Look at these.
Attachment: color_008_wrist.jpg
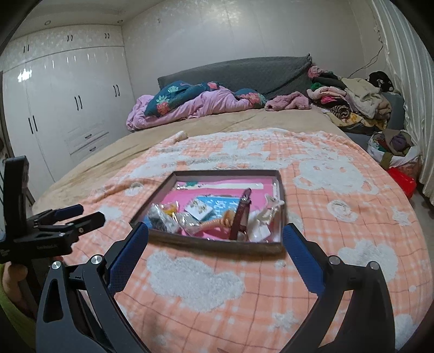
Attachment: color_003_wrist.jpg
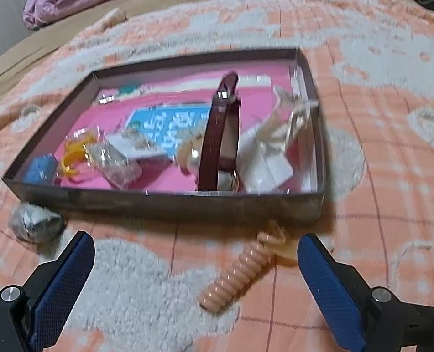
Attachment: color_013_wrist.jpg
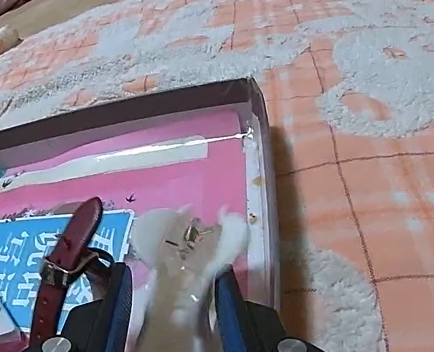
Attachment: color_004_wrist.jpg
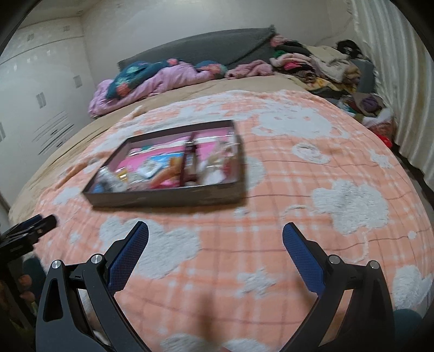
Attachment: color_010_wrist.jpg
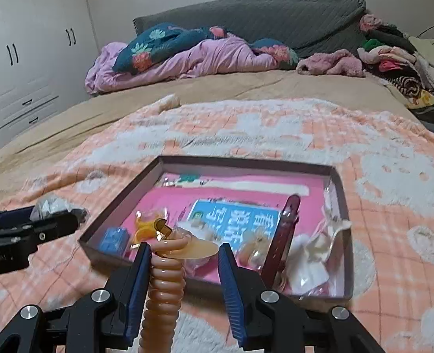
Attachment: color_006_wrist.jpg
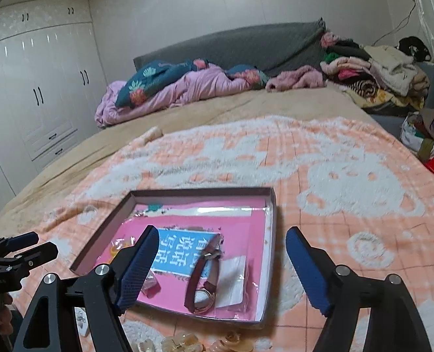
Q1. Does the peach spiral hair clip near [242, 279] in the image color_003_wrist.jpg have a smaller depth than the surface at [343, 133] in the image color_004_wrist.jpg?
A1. yes

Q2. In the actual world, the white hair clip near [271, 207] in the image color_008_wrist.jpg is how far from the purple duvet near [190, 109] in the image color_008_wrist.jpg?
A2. 149.2 cm

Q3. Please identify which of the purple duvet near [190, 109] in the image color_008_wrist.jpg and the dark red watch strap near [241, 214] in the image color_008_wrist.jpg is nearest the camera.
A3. the dark red watch strap

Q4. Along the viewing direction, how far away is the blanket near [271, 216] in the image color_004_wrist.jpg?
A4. 19.9 cm

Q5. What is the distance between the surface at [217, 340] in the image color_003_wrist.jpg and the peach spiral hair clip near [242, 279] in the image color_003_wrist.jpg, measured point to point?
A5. 4.4 cm

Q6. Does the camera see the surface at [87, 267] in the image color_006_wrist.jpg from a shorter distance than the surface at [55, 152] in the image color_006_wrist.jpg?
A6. yes

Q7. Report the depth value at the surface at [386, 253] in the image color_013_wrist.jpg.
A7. 16.1 cm

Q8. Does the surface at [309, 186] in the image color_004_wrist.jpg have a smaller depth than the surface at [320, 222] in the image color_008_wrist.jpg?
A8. yes

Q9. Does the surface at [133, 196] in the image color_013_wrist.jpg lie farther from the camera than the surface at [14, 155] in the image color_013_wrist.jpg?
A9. no

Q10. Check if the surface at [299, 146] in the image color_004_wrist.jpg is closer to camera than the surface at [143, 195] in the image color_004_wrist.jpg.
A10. no

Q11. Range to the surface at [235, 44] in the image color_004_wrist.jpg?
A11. 150.5 cm

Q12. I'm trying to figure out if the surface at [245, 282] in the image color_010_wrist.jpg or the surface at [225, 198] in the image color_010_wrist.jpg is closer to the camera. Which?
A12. the surface at [245, 282] in the image color_010_wrist.jpg

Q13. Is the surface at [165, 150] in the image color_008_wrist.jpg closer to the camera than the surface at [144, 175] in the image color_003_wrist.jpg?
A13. no

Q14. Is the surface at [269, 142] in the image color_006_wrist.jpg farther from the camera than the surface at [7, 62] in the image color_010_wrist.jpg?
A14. no

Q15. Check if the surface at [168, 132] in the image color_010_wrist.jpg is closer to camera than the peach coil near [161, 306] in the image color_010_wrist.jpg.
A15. no

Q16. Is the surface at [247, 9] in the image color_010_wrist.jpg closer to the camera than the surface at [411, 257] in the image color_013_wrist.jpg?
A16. no

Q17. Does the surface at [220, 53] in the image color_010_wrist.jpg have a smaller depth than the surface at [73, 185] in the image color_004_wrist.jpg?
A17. no

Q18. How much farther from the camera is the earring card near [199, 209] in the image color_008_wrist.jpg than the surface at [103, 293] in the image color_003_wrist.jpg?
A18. 17.1 cm

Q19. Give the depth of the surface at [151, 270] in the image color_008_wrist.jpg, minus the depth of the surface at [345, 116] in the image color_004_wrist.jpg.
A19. -12.5 cm

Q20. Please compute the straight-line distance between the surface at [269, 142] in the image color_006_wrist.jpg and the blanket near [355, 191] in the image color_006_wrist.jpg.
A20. 31.1 cm

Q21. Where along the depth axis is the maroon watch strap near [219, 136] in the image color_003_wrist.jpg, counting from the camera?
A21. 19.6 cm

